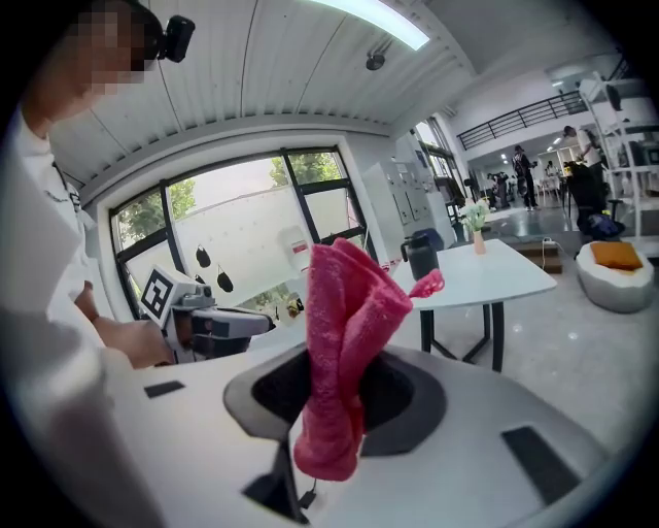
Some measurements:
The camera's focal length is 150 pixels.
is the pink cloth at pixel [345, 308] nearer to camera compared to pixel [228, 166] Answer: Yep.
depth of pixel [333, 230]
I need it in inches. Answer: 92.4 in from the camera.
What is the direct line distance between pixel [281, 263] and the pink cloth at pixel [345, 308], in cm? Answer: Around 204.3 cm.
